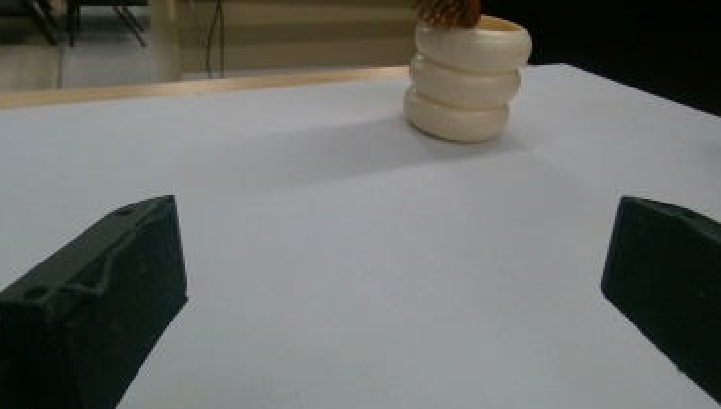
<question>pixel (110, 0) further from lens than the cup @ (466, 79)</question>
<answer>Yes.</answer>
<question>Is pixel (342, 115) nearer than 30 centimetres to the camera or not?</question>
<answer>No.</answer>
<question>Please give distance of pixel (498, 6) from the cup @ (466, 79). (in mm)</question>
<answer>1340 millimetres.</answer>
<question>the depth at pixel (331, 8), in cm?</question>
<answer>164.1 centimetres.</answer>
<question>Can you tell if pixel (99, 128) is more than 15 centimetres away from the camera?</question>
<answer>Yes.</answer>
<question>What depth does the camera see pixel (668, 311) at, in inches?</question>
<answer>3.1 inches.</answer>
